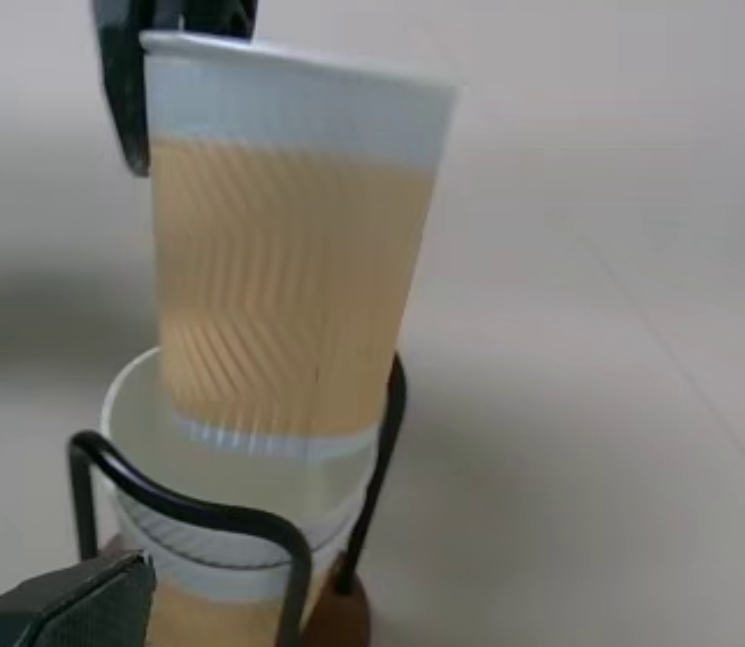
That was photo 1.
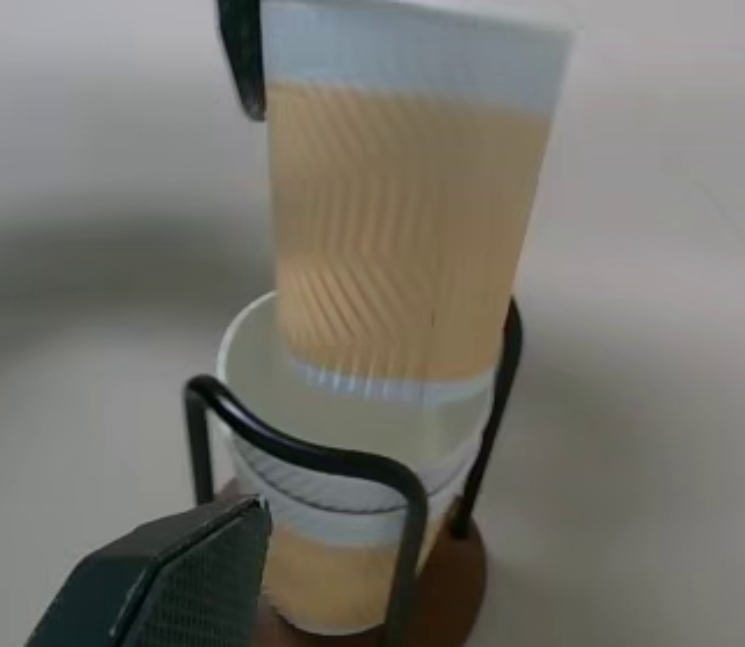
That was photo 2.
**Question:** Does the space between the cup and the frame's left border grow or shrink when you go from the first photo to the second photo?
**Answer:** grow

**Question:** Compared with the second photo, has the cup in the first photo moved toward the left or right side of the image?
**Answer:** left

